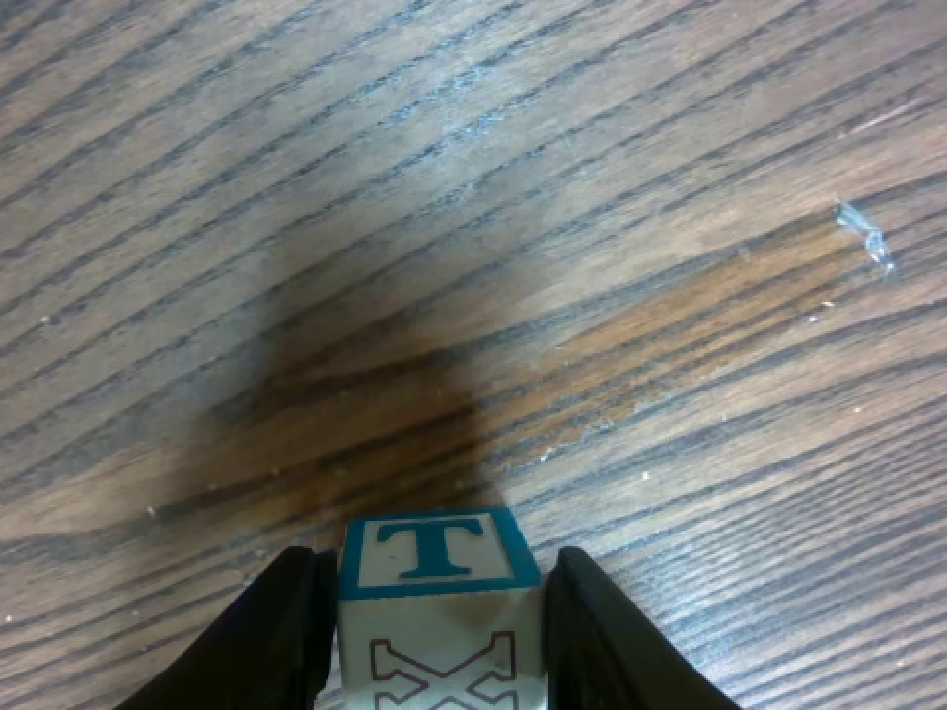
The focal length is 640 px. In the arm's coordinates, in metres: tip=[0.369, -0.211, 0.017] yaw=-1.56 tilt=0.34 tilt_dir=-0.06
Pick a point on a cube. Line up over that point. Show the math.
Cube: at (440, 572)
Going straight down, the gripper lands at: (412, 582)
Error right in the picture ≈ 0.004 m
Error up in the picture ≈ 0.002 m
Picture right, in the arm's axes = (cos(yaw), sin(yaw)) = (cos(-1.56), sin(-1.56)) = (0.011, -1.000)
Picture up, in the arm's axes = (-sin(yaw), cos(yaw)) = (1.000, 0.011)
Move = error right · picture right + error up · picture up = 0.004 · (0.011, -1.000) + 0.002 · (1.000, 0.011) = (0.002, -0.004) m
Goal = tip + move = (0.369, -0.211) + (0.002, -0.004) = (0.371, -0.215) m
Length of the move = √(0.002² + (-0.004)²) = 0.004 m
Lined up before moving (within 0.02 m)? 0.004 < 0.02, so yes
